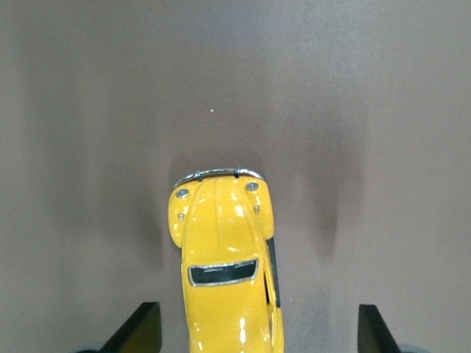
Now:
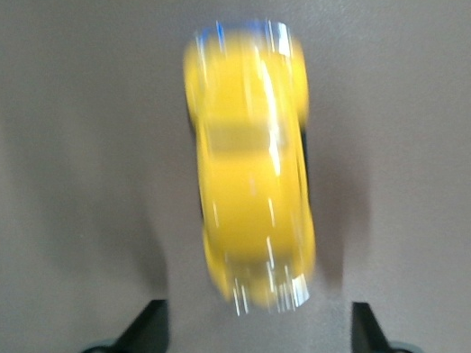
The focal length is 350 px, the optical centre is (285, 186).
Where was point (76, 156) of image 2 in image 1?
out of view
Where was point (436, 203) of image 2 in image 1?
out of view
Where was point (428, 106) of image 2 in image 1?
out of view
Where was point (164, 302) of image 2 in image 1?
on the gripper
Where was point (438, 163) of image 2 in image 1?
out of view
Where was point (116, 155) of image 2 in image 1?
out of view
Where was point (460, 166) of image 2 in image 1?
out of view
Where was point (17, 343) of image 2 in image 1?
out of view
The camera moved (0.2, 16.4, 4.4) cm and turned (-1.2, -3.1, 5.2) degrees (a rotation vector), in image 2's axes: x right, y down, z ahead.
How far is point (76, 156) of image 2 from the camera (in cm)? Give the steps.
In image 1: out of view, so can't triangulate
Depth by eye ≈ 14.5 cm
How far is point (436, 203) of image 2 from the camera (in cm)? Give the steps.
In image 1: out of view, so can't triangulate
Depth by eye ≈ 15.6 cm
